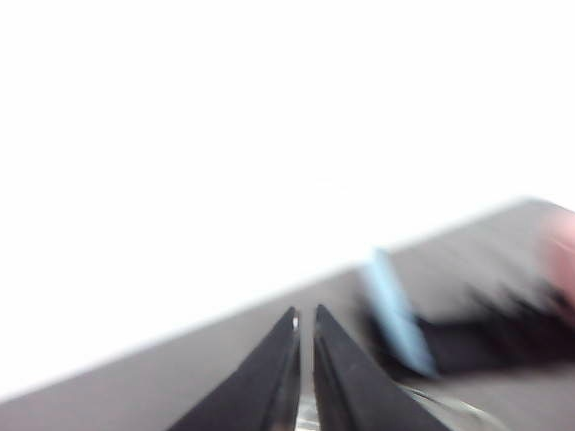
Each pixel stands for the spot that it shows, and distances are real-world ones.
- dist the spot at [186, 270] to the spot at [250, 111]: 29.7 cm
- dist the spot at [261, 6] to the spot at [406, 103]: 35.5 cm
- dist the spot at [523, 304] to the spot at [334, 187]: 39.9 cm
